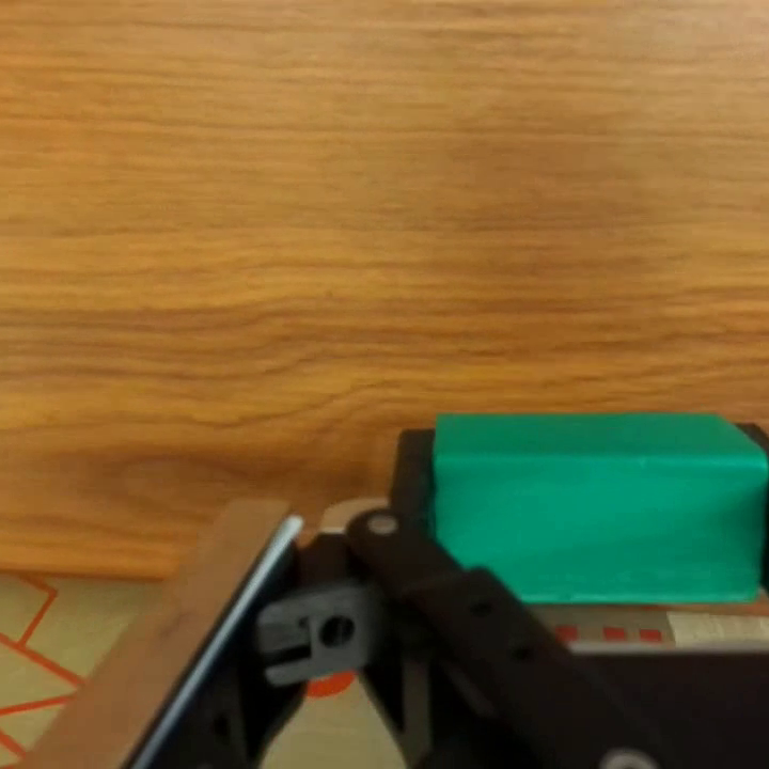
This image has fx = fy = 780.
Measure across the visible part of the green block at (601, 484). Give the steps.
Physical size ≈ 4.0 cm
Edges: (601, 413), (601, 603)
Apparent size = 603 - 413 = 190 px
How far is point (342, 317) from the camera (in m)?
0.21
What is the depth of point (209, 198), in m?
0.20
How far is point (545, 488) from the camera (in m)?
0.15
